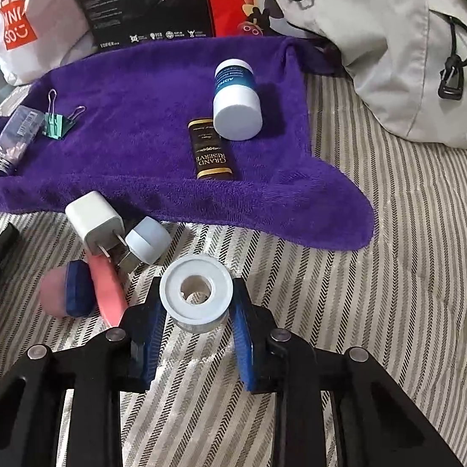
Operator: Give me the width of the small white cap, please. (in centimetres) Return JSON.
Robot: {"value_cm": 2.3}
Operator: Is the black bar nearer the camera than the white charger, or is it the reverse? Return JSON.
Robot: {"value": "white charger"}
Operator: What's the depth to the towel (centimetres)? Return JSON.
Robot: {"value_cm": 21.7}
Operator: Which lies at the greater depth: the pink tube or the white-capped jar? Return JSON.
Robot: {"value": "white-capped jar"}
Operator: Could you tell me how far apart the white-capped jar seen at (237, 100) and the pink-and-blue sponge seen at (65, 289) really are (centimetres)? Return JSON.
Robot: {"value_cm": 16.6}
